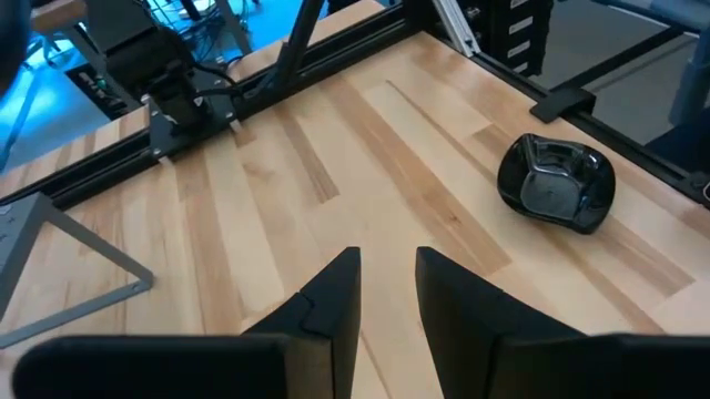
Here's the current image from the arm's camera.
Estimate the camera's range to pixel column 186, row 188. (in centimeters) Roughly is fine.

45 cm

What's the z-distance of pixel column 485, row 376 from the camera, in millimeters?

63 mm

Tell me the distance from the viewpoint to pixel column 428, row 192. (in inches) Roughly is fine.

14 in

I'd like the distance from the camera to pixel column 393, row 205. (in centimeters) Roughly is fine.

35 cm

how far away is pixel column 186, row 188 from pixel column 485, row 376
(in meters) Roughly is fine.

0.45 m

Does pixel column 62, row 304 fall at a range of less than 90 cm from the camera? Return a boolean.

true

